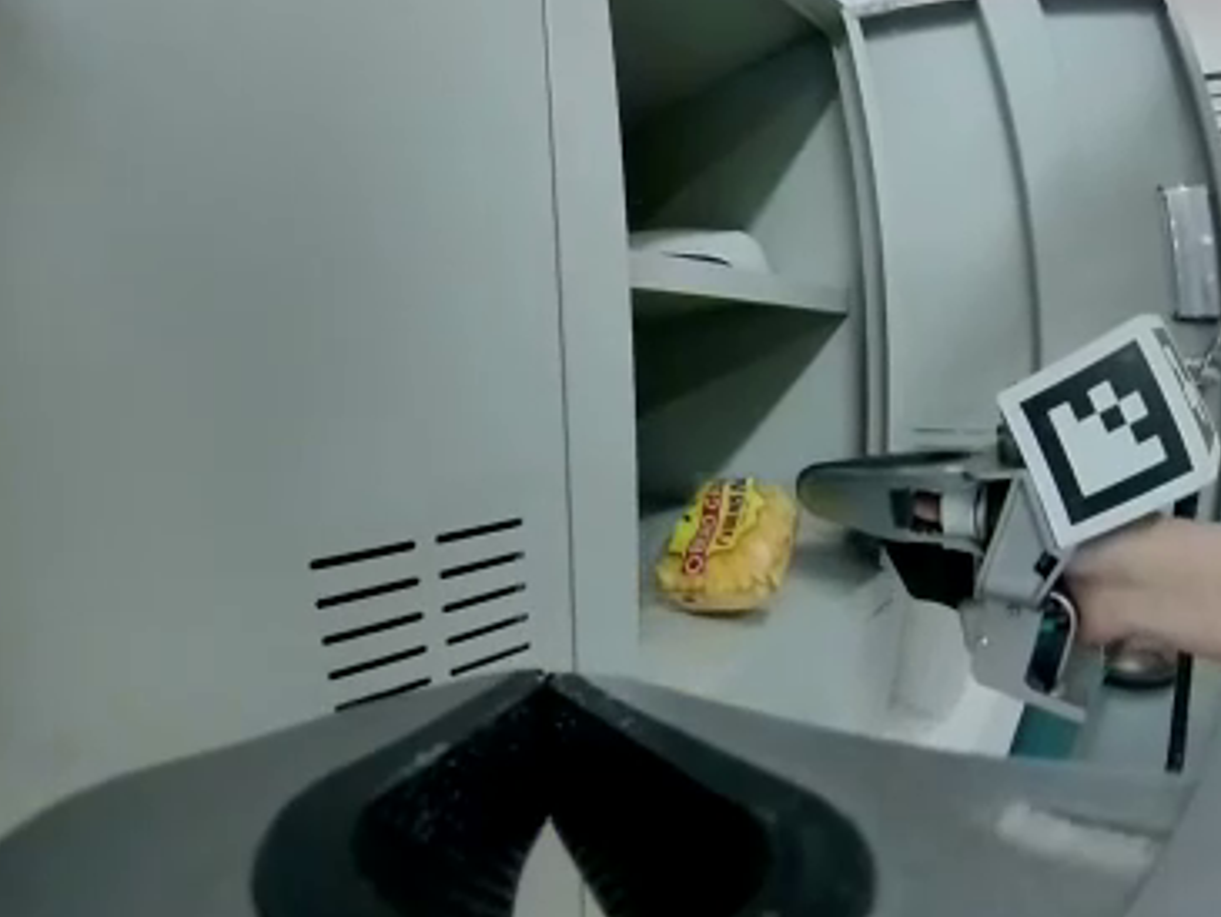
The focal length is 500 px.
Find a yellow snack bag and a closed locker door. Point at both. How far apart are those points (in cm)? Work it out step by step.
Yellow snack bag: at (727, 547), depth ≈ 27.8 cm
Closed locker door: at (235, 232), depth ≈ 10.7 cm
Gap in the image plane ≈ 21.6 cm
Depth gap = 27.8 - 10.7 = 17.1 cm
Straight-line distance = √(gap in the image plane² + depth gap²) = √(21.6² + 17.1²) = 27.5 cm
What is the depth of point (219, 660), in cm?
10.8
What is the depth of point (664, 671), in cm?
23.2
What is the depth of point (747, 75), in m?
0.394
